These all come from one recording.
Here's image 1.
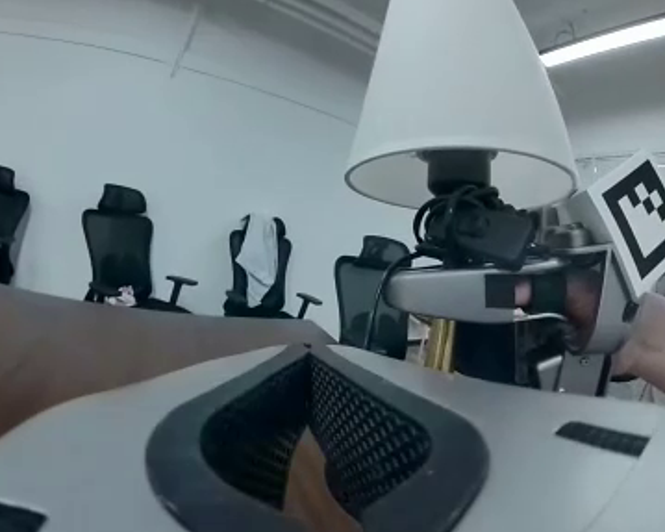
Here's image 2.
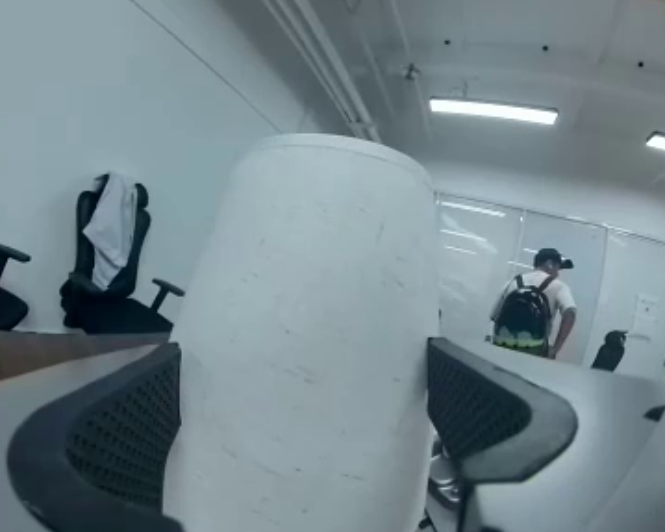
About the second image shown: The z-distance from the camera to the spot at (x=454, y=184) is 3.56 metres.
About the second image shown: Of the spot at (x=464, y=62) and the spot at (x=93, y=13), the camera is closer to the spot at (x=93, y=13).
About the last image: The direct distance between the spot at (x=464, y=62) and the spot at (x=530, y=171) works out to 1.66 metres.
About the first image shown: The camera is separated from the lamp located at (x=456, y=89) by 0.12 metres.
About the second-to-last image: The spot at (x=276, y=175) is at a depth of 2.13 metres.
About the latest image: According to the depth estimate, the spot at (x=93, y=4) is 0.78 metres from the camera.
